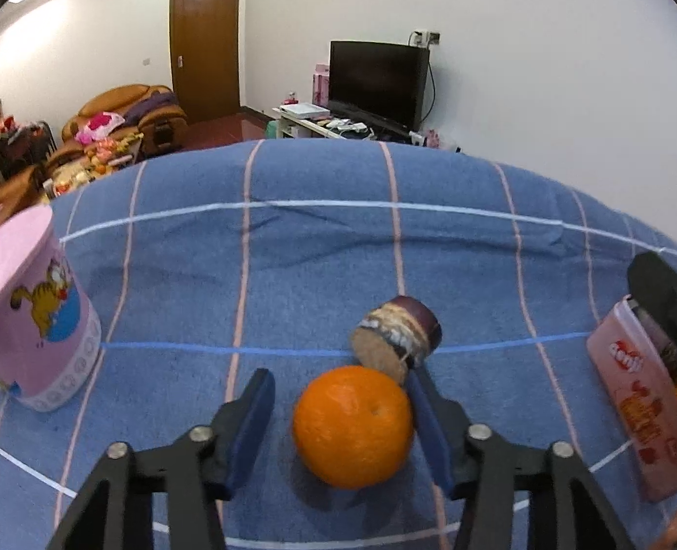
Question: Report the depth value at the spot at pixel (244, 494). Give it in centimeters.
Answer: Roughly 9.1 cm.

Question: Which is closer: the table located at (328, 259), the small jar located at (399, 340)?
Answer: The small jar.

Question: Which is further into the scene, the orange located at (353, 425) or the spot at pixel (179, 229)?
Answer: The spot at pixel (179, 229).

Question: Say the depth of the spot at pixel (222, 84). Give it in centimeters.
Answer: Roughly 317.6 cm.

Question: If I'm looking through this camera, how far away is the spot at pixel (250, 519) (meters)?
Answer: Roughly 0.083 m.

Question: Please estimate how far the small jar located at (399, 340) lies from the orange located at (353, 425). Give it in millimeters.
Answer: Roughly 43 mm.

